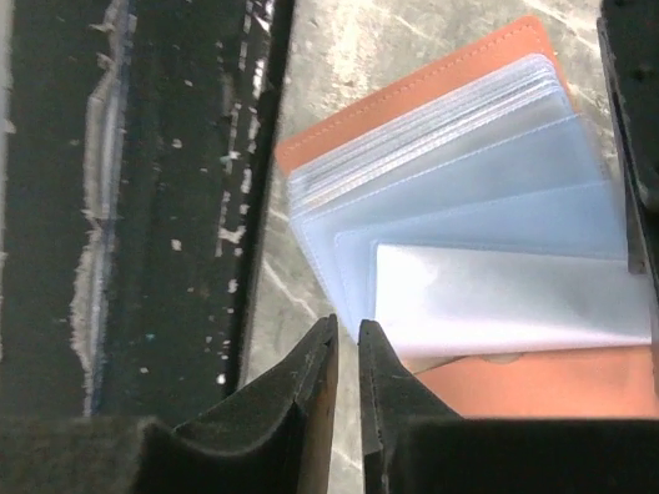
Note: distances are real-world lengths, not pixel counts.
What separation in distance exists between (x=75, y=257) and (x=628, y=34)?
0.735 feet

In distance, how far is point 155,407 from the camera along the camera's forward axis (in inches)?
9.50

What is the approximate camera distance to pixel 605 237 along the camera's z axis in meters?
0.162

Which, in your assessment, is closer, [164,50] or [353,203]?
[353,203]

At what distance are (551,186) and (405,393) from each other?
0.340 ft

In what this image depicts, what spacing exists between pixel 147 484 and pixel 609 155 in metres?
0.185

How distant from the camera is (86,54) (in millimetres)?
230

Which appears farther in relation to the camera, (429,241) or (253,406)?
(429,241)

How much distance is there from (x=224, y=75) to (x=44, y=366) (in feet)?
0.505

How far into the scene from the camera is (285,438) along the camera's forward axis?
69 millimetres

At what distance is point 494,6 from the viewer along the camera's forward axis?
18.6 centimetres

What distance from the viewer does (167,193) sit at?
230 millimetres

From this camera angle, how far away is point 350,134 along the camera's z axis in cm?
19.5

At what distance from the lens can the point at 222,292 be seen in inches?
8.93

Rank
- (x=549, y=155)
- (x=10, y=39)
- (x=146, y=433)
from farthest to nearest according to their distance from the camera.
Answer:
(x=10, y=39) > (x=549, y=155) > (x=146, y=433)

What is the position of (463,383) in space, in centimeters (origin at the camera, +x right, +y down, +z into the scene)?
(4.7, 4.7, 18.3)

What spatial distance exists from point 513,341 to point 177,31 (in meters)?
0.174

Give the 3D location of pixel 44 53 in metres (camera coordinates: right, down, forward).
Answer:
(-0.119, -0.081, 0.236)

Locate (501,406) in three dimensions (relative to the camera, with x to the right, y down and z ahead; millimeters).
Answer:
(59, 55, 180)

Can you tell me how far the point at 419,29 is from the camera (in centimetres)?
19.4

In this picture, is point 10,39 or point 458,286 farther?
point 10,39

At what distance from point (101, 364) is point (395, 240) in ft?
0.499

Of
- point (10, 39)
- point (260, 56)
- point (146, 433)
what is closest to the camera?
point (146, 433)
